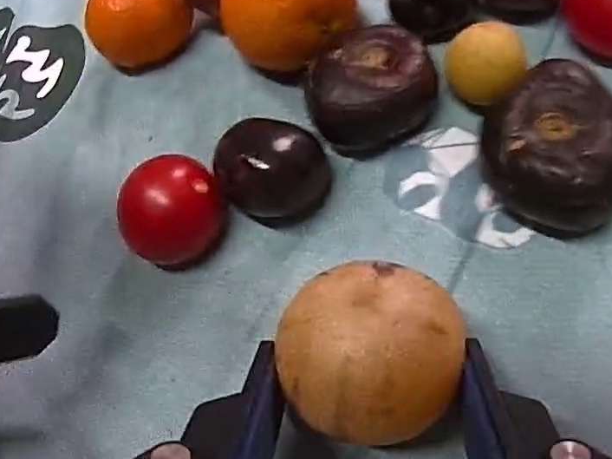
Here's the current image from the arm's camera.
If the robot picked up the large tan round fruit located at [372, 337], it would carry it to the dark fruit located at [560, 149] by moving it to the right in the frame.
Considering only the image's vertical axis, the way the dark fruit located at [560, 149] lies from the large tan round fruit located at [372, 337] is up.
